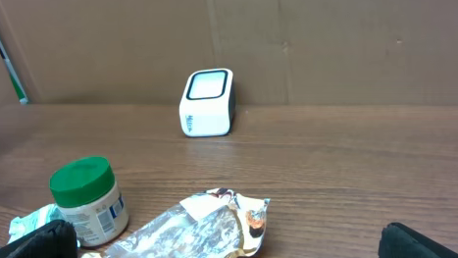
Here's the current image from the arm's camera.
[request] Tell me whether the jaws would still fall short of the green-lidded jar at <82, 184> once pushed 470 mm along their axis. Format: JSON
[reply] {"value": false}
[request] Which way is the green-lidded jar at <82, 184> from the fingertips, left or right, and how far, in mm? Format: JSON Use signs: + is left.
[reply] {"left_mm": 154}
